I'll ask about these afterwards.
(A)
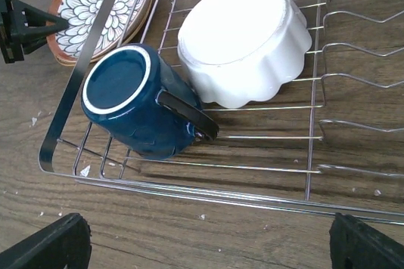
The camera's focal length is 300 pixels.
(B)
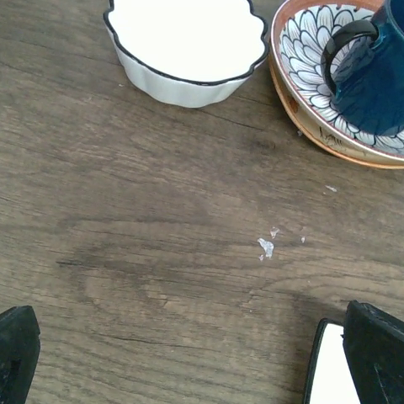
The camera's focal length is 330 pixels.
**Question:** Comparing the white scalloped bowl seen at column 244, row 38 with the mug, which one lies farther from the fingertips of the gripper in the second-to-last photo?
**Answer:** white scalloped bowl

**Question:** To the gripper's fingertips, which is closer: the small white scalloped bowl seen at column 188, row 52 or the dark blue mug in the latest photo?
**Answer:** dark blue mug

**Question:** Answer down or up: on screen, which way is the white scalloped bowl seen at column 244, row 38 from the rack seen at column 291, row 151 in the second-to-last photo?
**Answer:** up

